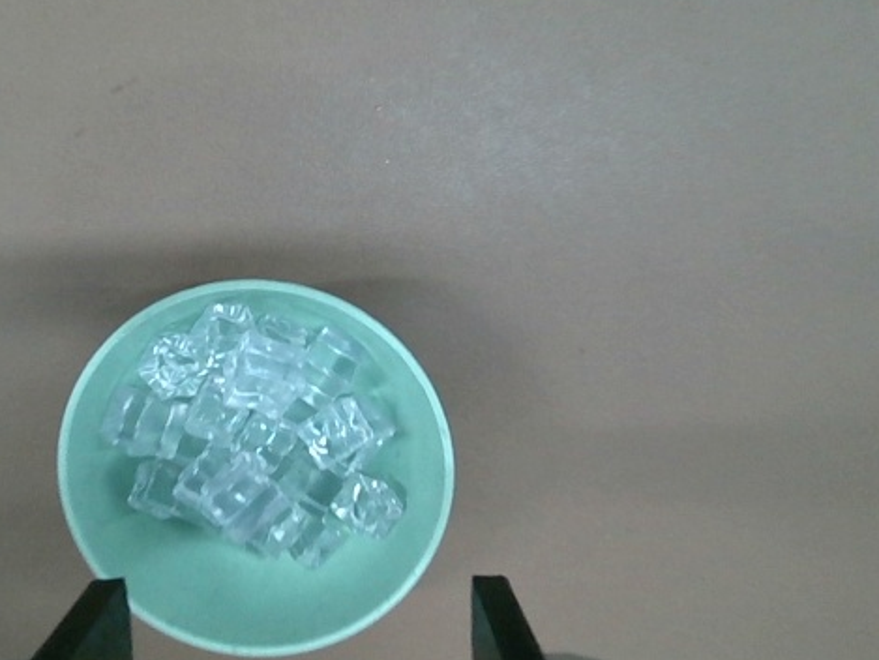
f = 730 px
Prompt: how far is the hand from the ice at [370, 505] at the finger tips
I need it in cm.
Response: The ice at [370, 505] is 11.6 centimetres away.

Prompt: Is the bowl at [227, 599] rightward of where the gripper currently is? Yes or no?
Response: No

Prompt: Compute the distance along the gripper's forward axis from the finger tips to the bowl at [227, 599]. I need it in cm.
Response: Looks like 11.3 centimetres.

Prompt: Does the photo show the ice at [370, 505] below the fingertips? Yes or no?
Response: No.

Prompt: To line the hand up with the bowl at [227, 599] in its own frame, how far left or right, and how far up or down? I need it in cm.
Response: It's 3.5 centimetres left and 5.5 centimetres down in the gripper's frame.

